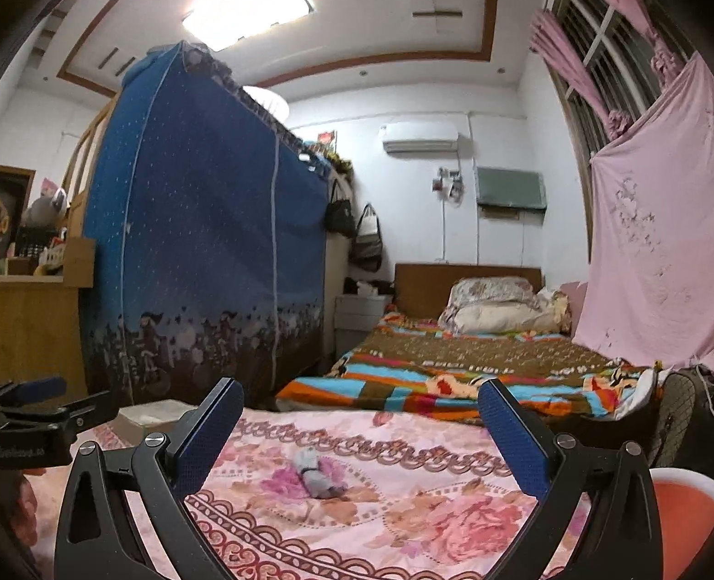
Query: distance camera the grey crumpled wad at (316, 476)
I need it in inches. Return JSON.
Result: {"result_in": 8.2}
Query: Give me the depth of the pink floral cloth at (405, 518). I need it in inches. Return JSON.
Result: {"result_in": 6.7}
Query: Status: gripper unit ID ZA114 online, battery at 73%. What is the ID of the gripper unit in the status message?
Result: The gripper unit's ID is ZA114.
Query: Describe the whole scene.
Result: This is a wide-angle view of a bedroom, with two gripper jaws with blue pads over a pink flowered cloth that has a small grey crumpled item on it. Behind it are a bed with a colourful striped cover, a tall blue wardrobe-like cover on the left and a pink curtain on the right. A white air conditioner hangs on the back wall.
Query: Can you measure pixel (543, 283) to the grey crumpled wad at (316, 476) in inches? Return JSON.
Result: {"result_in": 105.2}
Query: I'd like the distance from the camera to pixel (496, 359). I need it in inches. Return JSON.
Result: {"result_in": 45.6}
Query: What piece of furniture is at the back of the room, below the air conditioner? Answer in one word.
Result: Bed
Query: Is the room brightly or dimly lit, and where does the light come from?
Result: The room is fairly brightly lit by a glowing ceiling light at the upper left.
